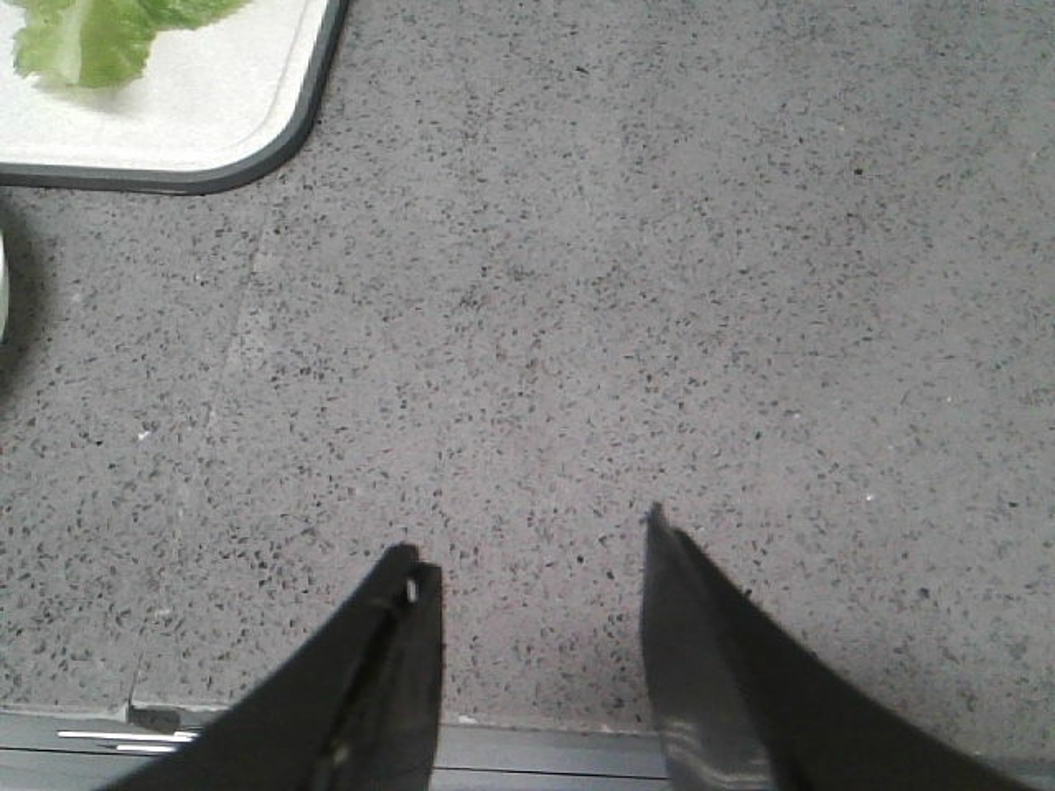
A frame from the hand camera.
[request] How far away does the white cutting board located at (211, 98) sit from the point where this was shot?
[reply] 34.7 centimetres
